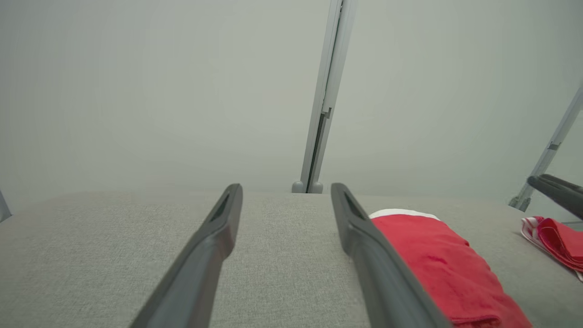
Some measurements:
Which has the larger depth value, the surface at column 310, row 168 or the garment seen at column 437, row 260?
The surface at column 310, row 168 sits farther back.
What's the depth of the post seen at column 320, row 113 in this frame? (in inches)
About 28.1 in.
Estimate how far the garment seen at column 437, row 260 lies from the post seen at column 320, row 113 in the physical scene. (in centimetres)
It's about 56.0 cm.
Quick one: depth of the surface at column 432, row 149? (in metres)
About 0.831 m from the camera.
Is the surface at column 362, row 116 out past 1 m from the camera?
No.
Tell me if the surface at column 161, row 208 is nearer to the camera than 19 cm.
No.
